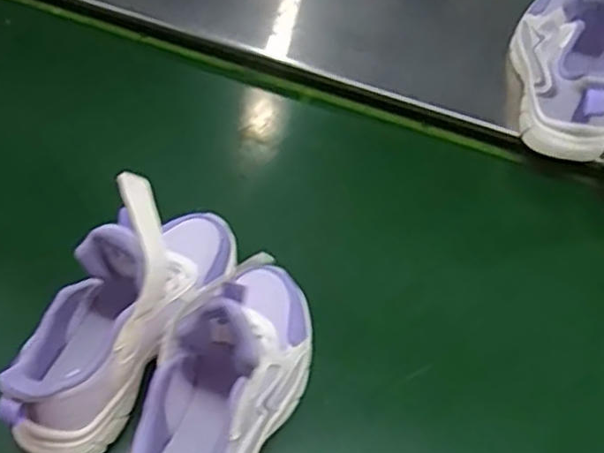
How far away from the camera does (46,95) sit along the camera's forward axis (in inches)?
29.71

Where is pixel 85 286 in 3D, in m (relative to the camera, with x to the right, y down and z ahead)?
(-0.160, 0.044, 0.497)

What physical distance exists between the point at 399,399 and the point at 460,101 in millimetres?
393

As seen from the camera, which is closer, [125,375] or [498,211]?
[125,375]

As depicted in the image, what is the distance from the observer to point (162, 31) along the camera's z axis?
78.9 centimetres

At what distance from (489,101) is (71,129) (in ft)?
1.543

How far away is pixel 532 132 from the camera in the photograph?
687 mm

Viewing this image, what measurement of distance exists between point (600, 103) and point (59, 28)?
1.954ft

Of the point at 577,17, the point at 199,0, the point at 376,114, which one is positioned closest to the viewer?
the point at 577,17

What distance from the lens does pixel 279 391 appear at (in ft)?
1.664

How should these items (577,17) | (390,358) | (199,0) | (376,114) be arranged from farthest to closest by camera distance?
(199,0)
(376,114)
(577,17)
(390,358)

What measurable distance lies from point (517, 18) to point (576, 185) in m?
0.210

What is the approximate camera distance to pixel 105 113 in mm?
762

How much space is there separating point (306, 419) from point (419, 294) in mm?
157

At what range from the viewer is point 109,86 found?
774 mm

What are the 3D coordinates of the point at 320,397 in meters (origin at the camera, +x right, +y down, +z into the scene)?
(0.015, 0.137, 0.552)

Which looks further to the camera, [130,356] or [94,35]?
[94,35]

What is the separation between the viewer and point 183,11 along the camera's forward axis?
856 mm

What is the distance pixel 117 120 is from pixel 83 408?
0.379 metres

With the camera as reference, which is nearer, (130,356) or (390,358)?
(130,356)

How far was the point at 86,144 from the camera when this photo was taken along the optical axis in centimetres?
74.6

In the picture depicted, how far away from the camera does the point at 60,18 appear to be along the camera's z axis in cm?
81.4

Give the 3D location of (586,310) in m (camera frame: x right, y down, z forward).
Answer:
(0.251, 0.075, 0.633)
